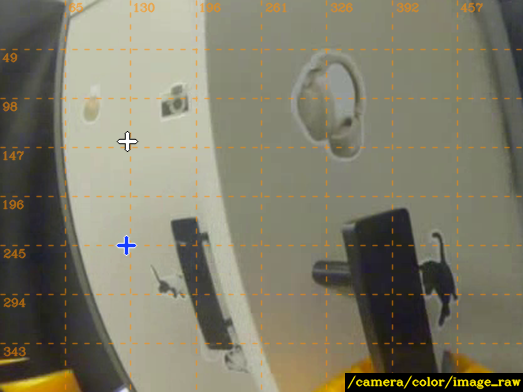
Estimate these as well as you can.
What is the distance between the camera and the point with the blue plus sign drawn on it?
~41.5 centimeters

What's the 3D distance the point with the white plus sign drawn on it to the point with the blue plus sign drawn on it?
~11.9 centimeters

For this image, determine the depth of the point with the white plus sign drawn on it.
~40.0 centimeters

